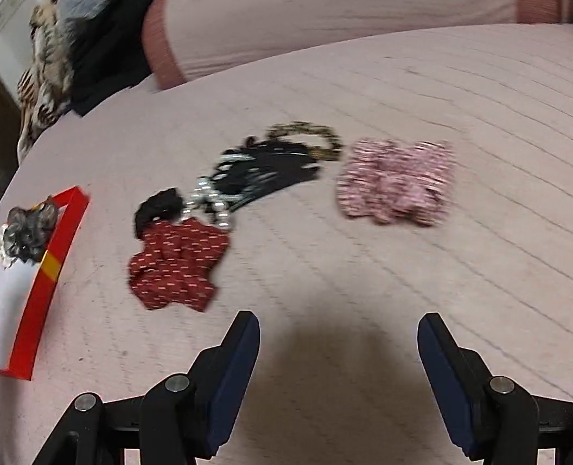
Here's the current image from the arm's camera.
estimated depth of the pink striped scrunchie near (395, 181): 207mm.
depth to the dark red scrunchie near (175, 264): 246mm.
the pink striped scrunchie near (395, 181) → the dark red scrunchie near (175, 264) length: 171mm.
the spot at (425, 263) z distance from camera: 199mm.
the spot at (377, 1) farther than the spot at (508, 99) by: 165mm.
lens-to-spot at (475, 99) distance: 273mm.
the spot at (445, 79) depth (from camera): 308mm.
